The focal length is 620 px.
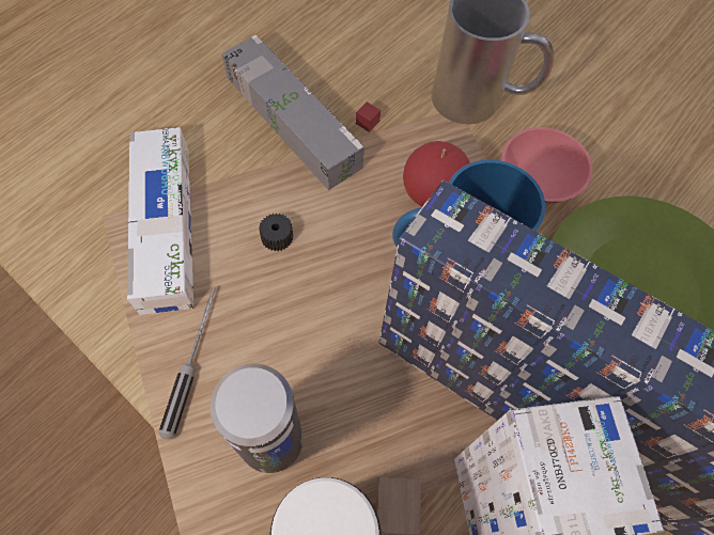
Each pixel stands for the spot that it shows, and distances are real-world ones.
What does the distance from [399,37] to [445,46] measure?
12.9 cm

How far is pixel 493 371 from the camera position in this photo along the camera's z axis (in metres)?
0.442

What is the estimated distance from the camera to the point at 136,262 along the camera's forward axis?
1.740ft

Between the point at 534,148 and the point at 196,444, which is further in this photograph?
the point at 534,148

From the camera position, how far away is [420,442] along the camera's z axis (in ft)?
1.668

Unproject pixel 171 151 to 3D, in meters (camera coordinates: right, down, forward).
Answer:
(-0.177, -0.111, 0.583)

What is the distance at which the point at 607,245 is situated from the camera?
1.939ft

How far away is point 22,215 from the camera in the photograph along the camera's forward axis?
1.938 feet

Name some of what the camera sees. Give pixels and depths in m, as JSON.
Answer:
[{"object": "box", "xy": [556, 478], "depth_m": 0.328}, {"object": "block", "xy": [399, 505], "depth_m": 0.469}]

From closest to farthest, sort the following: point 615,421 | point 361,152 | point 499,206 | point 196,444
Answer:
point 615,421 → point 196,444 → point 499,206 → point 361,152

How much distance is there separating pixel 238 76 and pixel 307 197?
0.494ft

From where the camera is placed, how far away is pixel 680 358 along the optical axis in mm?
342

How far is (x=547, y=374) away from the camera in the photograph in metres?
0.395

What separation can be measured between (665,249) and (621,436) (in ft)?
1.021

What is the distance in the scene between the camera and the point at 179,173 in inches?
22.52

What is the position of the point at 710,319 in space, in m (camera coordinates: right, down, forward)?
(0.312, 0.047, 0.556)

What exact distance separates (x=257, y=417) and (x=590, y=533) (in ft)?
0.646
